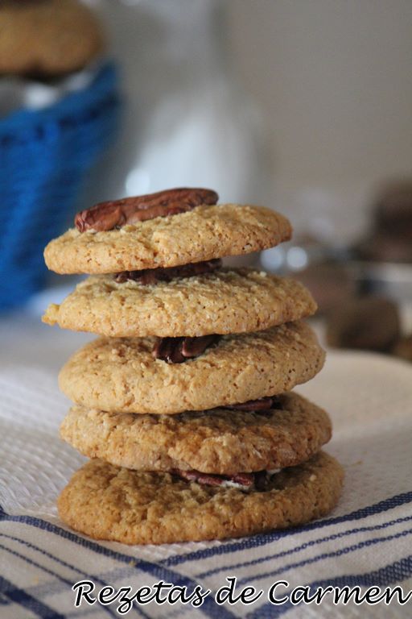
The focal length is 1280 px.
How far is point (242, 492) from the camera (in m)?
0.283
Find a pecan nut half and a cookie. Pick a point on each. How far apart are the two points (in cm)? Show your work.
Pecan nut half: pixel (142, 208), depth ≈ 28.9 cm
Cookie: pixel (193, 502), depth ≈ 27.7 cm
Offset in the image plane ≈ 6.6 cm
Depth offset = 28.9 − 27.7 = 1.2 cm
Distance = √(offset in the image plane² + depth offset²) = √(6.6² + 1.2²) = 6.7 cm
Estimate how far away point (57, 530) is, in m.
0.280
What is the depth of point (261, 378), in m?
0.277
